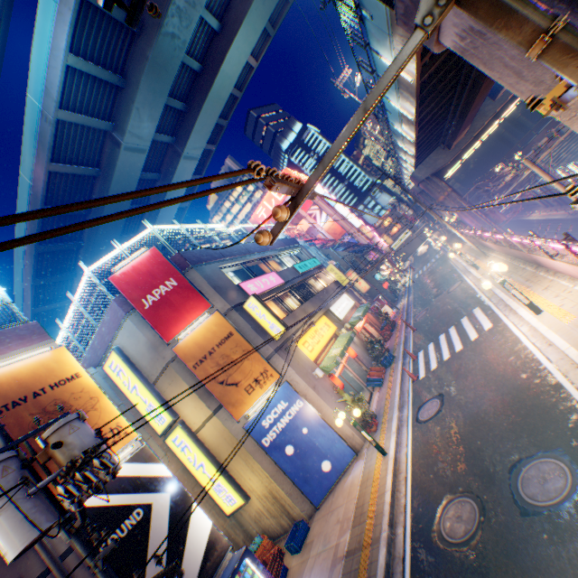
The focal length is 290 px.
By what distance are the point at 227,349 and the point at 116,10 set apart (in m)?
19.0

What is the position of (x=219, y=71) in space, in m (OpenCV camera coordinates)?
(-5.17, -16.03, 21.33)

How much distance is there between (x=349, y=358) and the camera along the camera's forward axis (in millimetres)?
19562

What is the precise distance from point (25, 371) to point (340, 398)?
12128mm

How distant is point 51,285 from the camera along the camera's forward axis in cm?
2641

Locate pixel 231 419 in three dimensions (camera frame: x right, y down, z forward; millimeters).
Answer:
(-2488, 5662, 12539)

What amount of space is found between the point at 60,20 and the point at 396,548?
26.2 metres

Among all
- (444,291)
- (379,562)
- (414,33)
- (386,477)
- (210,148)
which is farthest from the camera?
(210,148)

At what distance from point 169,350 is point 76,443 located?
23.3 ft

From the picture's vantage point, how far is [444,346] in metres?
14.7

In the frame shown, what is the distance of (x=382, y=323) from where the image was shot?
25.1 metres

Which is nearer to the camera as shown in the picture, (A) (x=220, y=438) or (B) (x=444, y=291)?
(A) (x=220, y=438)

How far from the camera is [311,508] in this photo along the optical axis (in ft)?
38.8

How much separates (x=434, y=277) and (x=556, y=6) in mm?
27784

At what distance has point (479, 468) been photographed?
732 cm

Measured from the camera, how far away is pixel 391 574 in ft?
22.8

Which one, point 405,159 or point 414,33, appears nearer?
point 414,33

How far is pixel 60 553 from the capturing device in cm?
716

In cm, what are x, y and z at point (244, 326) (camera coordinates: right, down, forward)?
(-217, 182, 1403)

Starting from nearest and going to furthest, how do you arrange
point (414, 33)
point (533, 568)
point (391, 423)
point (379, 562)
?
point (414, 33) → point (533, 568) → point (379, 562) → point (391, 423)

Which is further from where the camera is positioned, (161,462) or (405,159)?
(405,159)

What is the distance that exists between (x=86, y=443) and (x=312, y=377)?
969cm

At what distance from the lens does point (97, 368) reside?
14.5 meters
